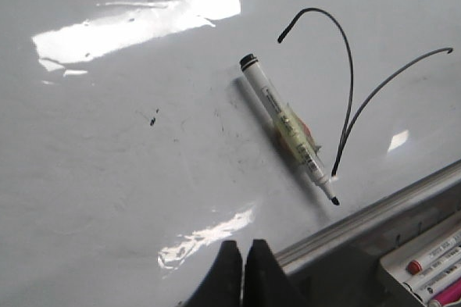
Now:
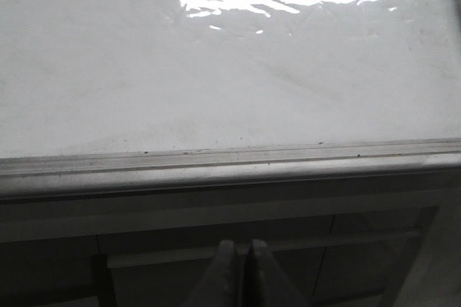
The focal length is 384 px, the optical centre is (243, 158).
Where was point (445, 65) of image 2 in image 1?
[267, 183]
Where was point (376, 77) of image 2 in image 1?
[210, 218]
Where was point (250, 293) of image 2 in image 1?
on the gripper
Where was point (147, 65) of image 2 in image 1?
out of view
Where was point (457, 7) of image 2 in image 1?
[263, 129]
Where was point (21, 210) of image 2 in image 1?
out of view
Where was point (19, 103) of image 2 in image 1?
out of view
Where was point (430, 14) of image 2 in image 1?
[243, 143]
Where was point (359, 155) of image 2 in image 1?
hidden
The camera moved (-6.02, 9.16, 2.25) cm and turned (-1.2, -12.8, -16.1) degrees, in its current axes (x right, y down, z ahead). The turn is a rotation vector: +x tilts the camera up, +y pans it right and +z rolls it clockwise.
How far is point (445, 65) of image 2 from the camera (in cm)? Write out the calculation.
Match in image 1: (267, 183)
Lens distortion: small
Without the rotation = (267, 183) rotated by (1.2, 12.8, 16.1) degrees = (347, 194)
Shift in y = 194 − 65 = 129 px
Pixels from centre = 194 − 158 = 36 px
Depth = (focal length × move down − pixels from centre × move ahead) / shift = (384 × 9.16 − 36 × 2.25) / 129 = (3517.44 − 81) / 129 = 3436.44 / 129 = 26.6 cm
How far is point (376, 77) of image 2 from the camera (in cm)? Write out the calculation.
Match in image 1: (210, 218)
Lens distortion: small
Without the rotation = (210, 218) rotated by (1.2, 12.8, 16.1) degrees = (281, 210)
Shift in y = 210 − 77 = 133 px
Pixels from centre = 210 − 158 = 52 px
Depth = (focal length × move down − pixels from centre × move ahead) / shift = (384 × 9.16 − 52 × 2.25) / 133 = (3517.44 − 117) / 133 = 3400.44 / 133 = 25.6 cm
